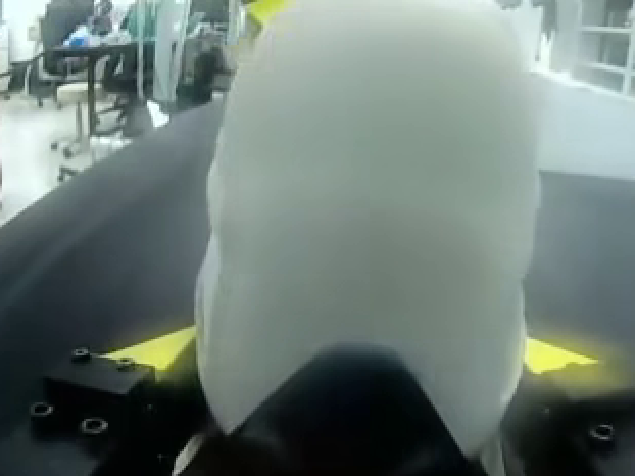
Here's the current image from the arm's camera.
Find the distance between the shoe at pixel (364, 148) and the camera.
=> Around 6.6 centimetres.
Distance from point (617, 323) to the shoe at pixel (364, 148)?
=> I'd say 18.8 centimetres.
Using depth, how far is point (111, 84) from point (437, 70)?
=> About 380.7 centimetres apart.
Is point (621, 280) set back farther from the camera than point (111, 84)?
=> No.
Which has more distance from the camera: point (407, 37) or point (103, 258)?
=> Point (103, 258) lies farther out.
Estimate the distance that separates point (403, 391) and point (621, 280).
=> ~21.8 centimetres
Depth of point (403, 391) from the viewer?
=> 6.9 centimetres from the camera.
